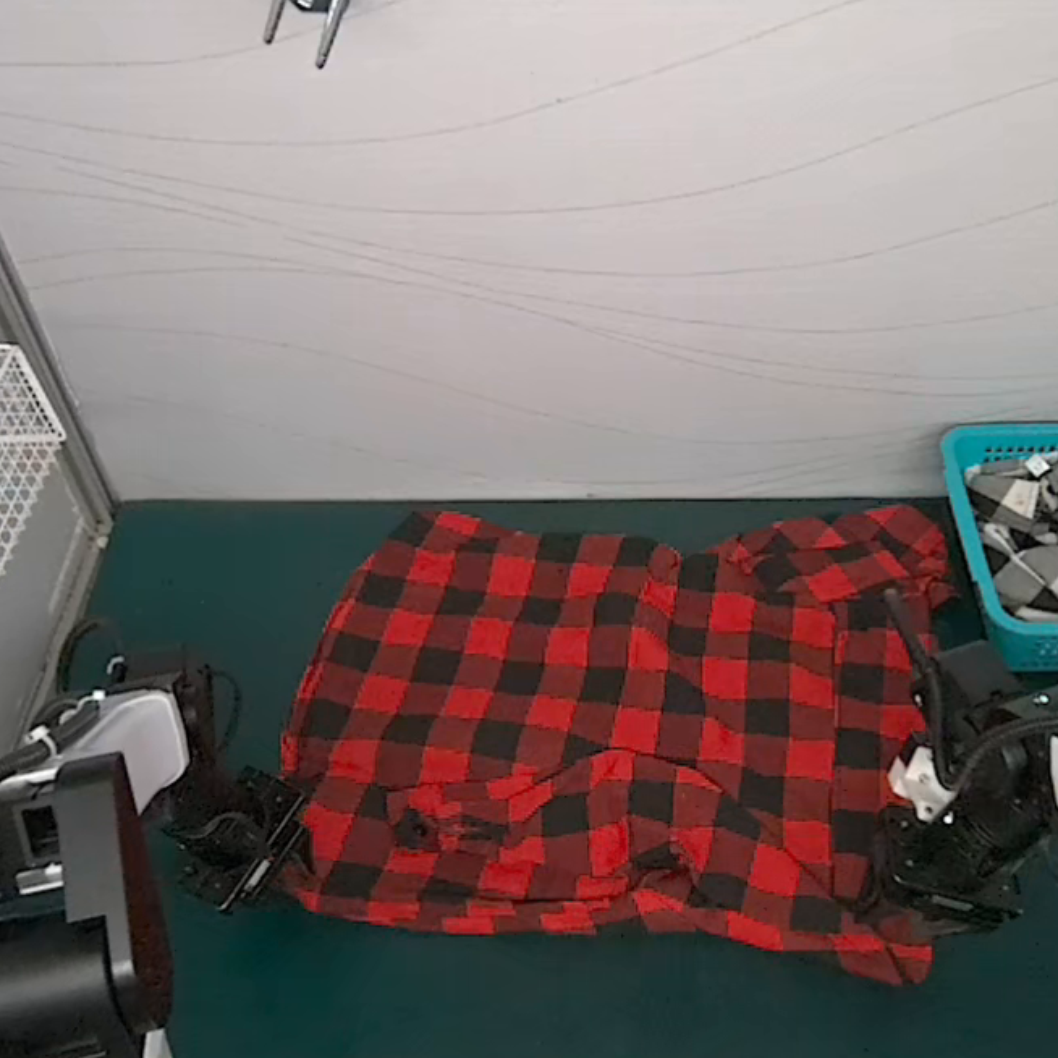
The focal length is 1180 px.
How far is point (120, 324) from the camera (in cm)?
109.9
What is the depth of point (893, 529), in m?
1.200
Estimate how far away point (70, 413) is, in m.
1.168
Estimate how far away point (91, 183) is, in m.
0.996
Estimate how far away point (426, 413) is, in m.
1.197
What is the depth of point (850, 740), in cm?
104.2
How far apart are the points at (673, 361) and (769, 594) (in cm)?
24.6
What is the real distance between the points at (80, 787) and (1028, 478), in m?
0.927
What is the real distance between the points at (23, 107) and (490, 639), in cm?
58.8
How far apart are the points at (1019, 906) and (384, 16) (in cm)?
79.6
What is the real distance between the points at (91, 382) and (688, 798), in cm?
71.0
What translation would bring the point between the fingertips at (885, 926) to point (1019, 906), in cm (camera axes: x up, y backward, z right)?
3.4, 7.5, 7.7
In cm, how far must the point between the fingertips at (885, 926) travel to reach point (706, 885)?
13.9
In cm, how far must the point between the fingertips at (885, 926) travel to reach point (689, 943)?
15.1
